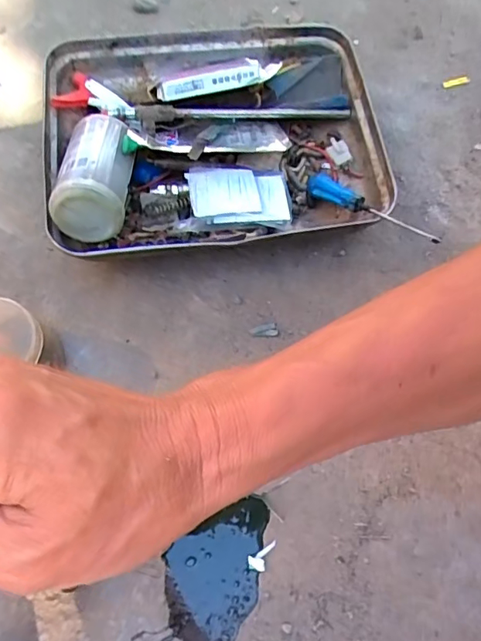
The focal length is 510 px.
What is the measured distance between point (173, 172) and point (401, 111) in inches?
12.01

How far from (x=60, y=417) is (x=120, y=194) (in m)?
0.367

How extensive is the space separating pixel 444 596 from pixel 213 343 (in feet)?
1.009

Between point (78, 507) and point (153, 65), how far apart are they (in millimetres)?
550

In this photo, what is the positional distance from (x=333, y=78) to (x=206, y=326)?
32.5 cm

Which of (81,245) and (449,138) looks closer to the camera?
(81,245)

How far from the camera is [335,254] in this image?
555mm

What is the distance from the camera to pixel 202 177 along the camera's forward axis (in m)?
0.525

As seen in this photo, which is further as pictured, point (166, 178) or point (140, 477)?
point (166, 178)

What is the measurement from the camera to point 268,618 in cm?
43.0

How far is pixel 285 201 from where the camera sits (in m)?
0.536

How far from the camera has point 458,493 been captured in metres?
0.467

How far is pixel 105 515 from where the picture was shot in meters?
0.163

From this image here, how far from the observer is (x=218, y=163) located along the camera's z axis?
21.56 inches

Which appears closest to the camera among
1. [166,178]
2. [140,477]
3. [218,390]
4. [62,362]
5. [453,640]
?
[140,477]

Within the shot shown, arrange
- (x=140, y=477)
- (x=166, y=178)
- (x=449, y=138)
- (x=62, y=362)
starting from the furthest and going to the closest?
(x=449, y=138), (x=166, y=178), (x=62, y=362), (x=140, y=477)

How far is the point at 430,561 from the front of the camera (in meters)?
0.447

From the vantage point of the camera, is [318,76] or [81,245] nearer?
[81,245]

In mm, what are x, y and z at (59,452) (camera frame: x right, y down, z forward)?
(-57, 41, 159)

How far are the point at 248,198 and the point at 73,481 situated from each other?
1.349 feet

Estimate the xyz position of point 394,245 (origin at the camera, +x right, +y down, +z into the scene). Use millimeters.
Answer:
(170, -83, 561)

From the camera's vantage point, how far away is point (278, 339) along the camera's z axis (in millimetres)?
521

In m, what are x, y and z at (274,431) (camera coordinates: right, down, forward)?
(0.013, 0.042, 0.192)
